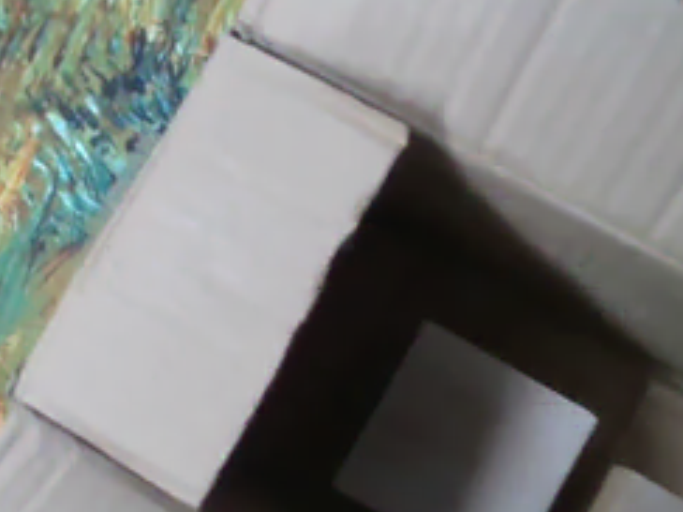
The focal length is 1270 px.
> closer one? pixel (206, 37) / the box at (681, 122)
The box at (681, 122).
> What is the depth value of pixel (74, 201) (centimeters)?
45.5 centimetres.
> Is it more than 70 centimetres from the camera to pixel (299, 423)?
No.
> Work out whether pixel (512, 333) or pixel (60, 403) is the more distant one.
Pixel (512, 333).
